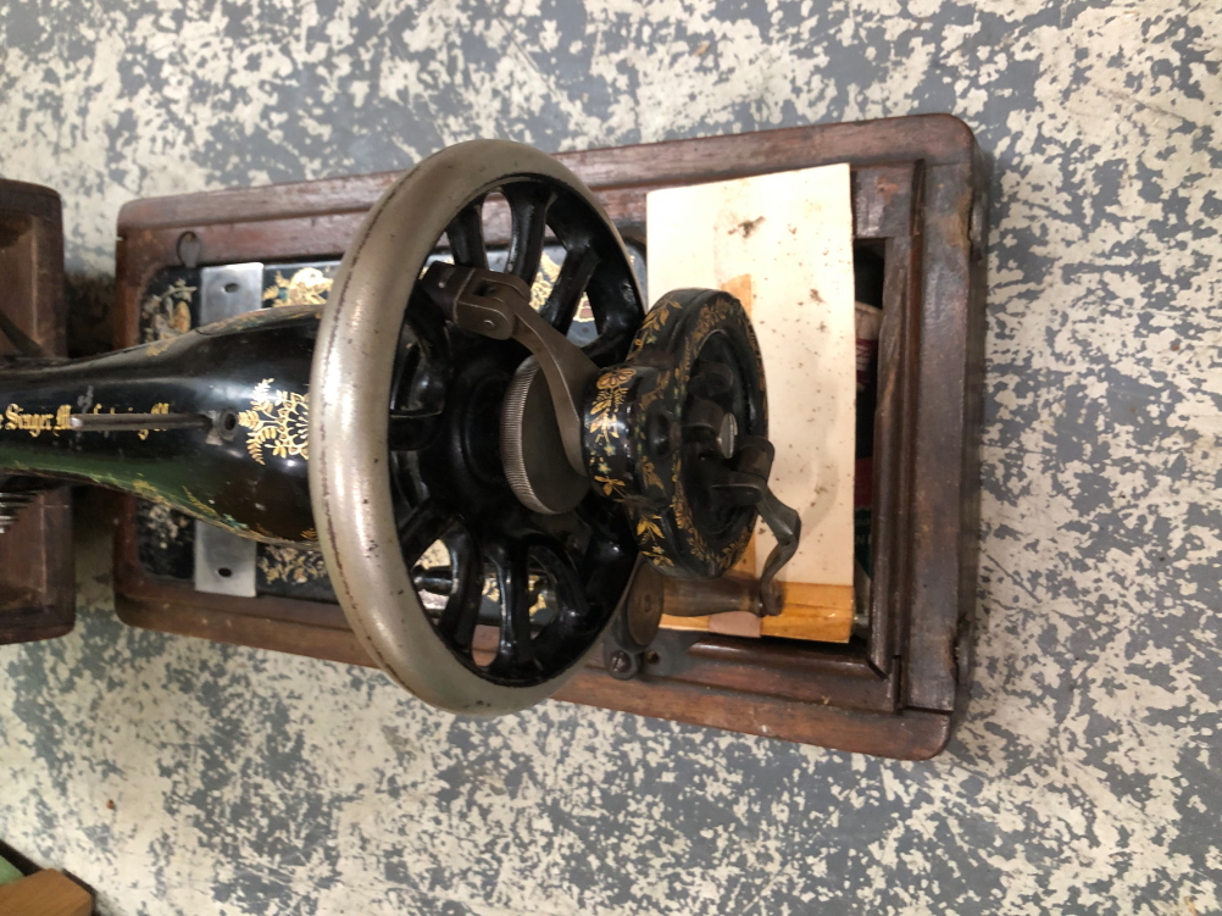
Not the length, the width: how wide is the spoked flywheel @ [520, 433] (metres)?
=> I'd estimate 0.157 m.
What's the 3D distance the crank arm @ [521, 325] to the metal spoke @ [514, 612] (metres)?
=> Around 0.084 m, point to point.
